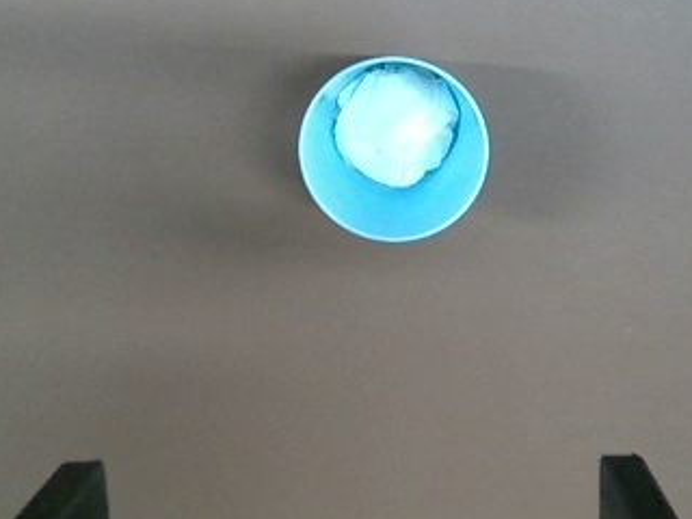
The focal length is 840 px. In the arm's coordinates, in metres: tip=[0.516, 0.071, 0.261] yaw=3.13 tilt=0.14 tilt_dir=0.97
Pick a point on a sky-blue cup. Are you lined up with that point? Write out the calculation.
Sky-blue cup: pixel (375, 213)
Spot straight below the gripper: (423, 174)
Gap right in the picture: about -0.021 m
Gap up in the picture: about -0.012 m
Picture right, in the arm's axes = (cos(yaw), sin(yaw)) = (cos(3.13), sin(3.13)) = (-1.000, 0.012)
Picture up, in the arm's axes = (-sin(yaw), cos(yaw)) = (-0.012, -1.000)
Move = gap right * picture right + gap up * picture up = -0.021 * (-1.000, 0.012) + (-0.012) * (-0.012, -1.000) = (0.021, 0.012) m
Goal = tip + move = (0.516, 0.071) + (0.021, 0.012) = (0.537, 0.083) m
Distance to move = sqrt(0.021^2 + 0.012^2) = 0.024 m
Lined up (within 0.02 m)? 0.024 >= 0.02, so no
